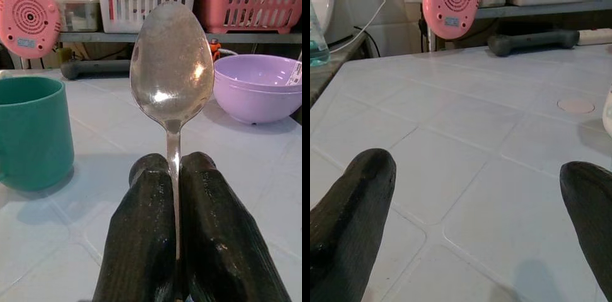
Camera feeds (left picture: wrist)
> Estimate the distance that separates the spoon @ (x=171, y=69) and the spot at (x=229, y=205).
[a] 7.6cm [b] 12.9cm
a
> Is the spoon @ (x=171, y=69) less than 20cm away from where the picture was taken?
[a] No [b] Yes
b
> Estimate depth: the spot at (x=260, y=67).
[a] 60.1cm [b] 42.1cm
b
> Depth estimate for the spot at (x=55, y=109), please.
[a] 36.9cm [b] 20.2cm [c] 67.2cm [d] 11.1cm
b
